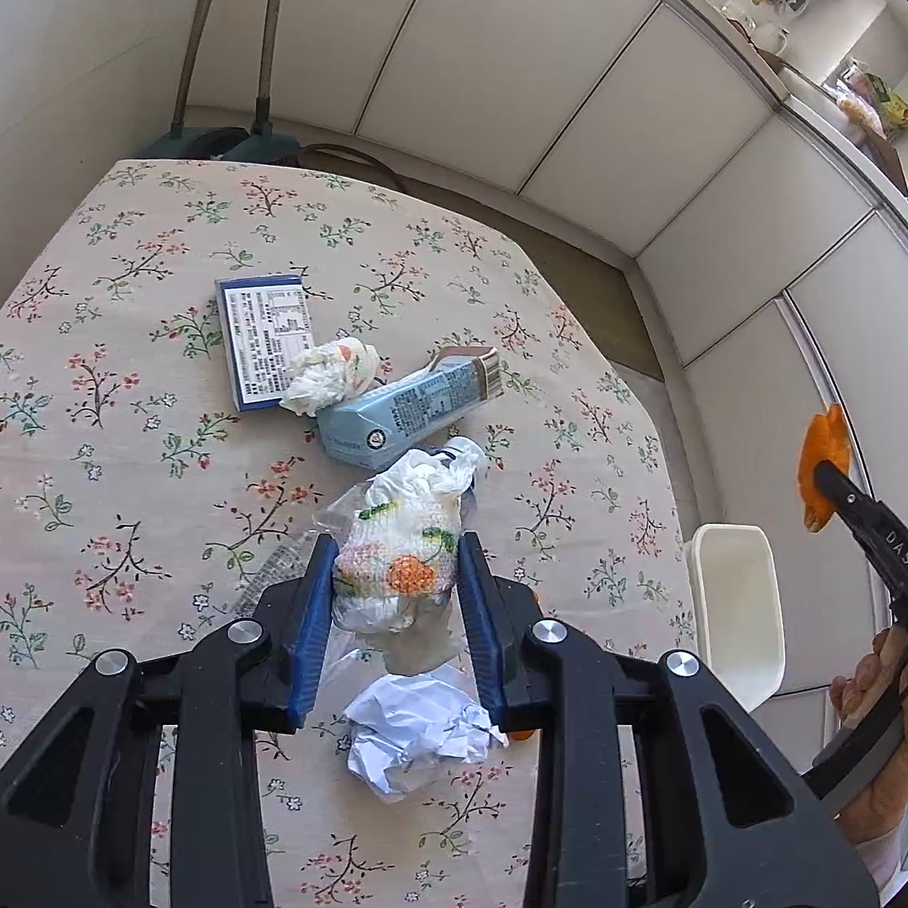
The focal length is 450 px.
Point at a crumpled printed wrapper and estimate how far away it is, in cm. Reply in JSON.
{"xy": [400, 551], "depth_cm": 10.9}
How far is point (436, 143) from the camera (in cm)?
82.6
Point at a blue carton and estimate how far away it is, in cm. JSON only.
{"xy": [408, 411], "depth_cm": 25.1}
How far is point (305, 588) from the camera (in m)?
0.092
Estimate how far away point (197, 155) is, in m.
0.607
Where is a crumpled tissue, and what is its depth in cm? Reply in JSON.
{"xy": [330, 373], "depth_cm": 24.4}
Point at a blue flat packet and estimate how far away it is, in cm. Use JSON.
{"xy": [263, 337], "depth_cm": 27.0}
